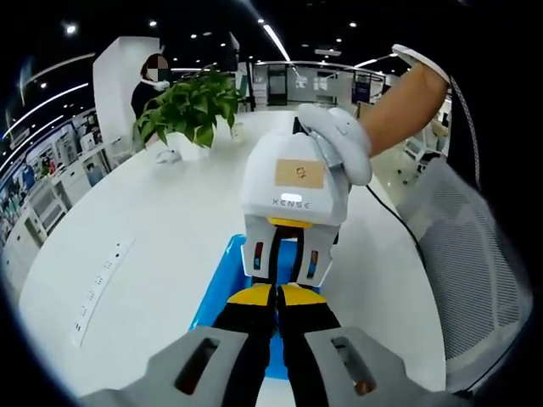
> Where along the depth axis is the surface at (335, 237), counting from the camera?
~15.0 cm
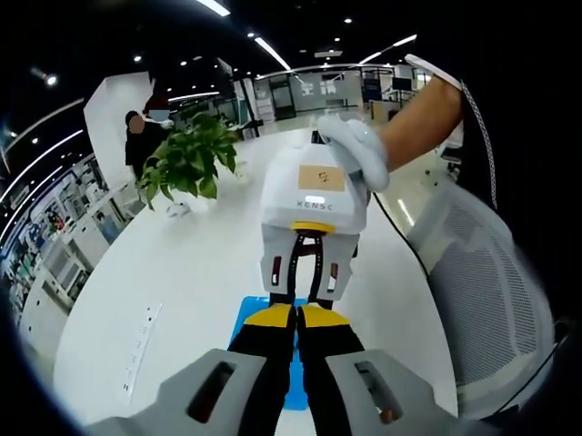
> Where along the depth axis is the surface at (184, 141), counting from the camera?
~50.5 cm
